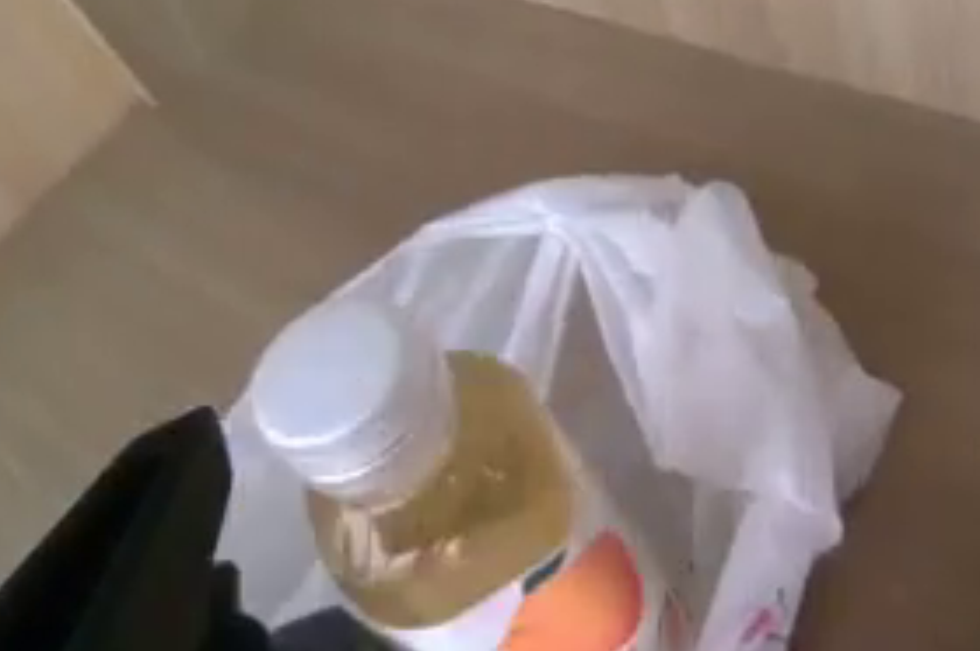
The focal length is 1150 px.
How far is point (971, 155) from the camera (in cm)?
43.2
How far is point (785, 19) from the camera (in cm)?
45.0
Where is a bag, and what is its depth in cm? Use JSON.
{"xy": [701, 362], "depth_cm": 34.6}
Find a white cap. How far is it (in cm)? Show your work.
Position in the image: (351, 397)
Opposite edges: (292, 467), (423, 336)
Size in pixels = √((423 − 292)² + (467 − 336)²) = 185 px
Real size ≈ 3.8 cm
Distance = focal length × real size ÷ size in pixels = 1150 × 3.8 ÷ 185 = 23.6 cm
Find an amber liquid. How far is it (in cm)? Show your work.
Position in the image: (428, 551)
Opposite edges: (351, 603), (542, 413)
Size in pixels = √((542 − 351)² + (603 − 413)²) = 269 px
Real size ≈ 6.1 cm
Distance = focal length × real size ÷ size in pixels = 1150 × 6.1 ÷ 269 = 26.1 cm
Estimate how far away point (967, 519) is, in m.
0.362
